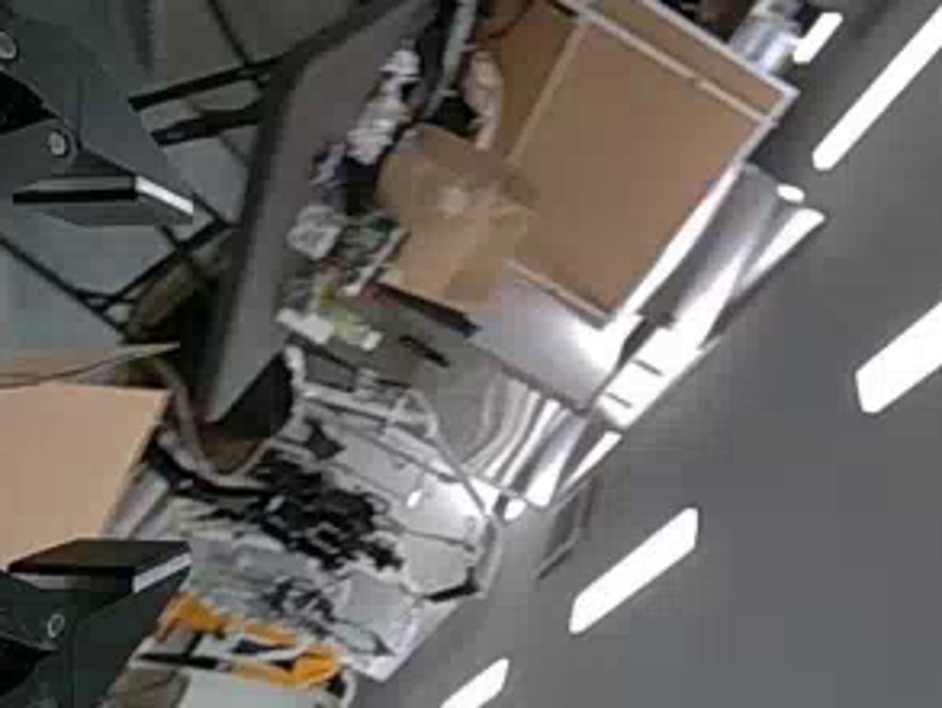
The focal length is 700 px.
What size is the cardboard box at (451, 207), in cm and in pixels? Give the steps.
True size ~ 36.3 cm
Edges: (412, 294), (478, 151)
Size in pixels = sqrt((478 - 412)**2 + (294 - 151)**2) = 157 px
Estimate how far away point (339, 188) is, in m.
1.337
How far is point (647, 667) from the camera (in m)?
3.464
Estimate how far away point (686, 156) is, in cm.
365.8
